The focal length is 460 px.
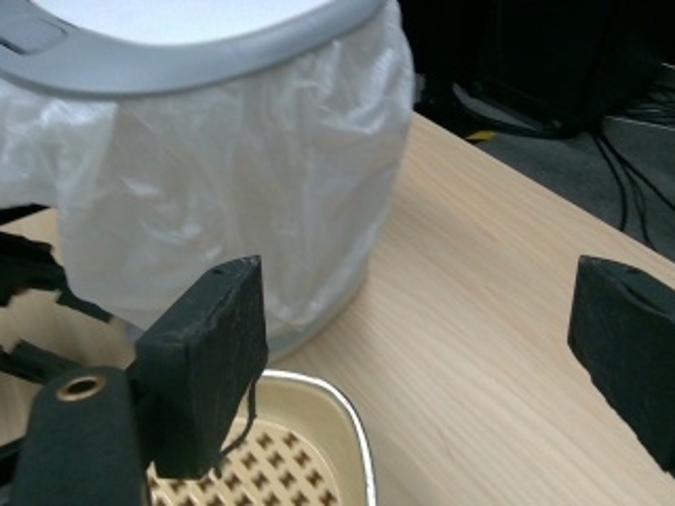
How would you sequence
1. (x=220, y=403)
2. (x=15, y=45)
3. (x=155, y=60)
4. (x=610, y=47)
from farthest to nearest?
(x=610, y=47) → (x=15, y=45) → (x=155, y=60) → (x=220, y=403)

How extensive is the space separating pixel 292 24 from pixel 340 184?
85 mm

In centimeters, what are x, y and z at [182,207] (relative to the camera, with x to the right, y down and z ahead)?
(-7.5, -2.2, 23.0)

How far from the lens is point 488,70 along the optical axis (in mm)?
1800

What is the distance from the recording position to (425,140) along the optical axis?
1.968 ft

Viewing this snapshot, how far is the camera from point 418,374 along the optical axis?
1.187 feet

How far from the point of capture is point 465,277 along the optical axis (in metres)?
0.43

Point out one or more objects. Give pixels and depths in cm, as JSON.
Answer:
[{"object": "bin", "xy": [249, 190], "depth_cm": 23.2}]

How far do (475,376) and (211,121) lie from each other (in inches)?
10.73

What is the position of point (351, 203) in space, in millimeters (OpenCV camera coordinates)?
(9, -30, 279)

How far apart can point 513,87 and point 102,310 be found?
1.79 meters

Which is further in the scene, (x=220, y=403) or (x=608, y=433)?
(x=608, y=433)

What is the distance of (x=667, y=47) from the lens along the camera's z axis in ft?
5.88

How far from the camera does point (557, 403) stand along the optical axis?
13.22 inches

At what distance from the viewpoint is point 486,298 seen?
1.347 ft

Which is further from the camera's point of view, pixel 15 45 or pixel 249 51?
pixel 15 45

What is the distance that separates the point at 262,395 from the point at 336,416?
39 mm

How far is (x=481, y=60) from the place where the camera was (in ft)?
5.89
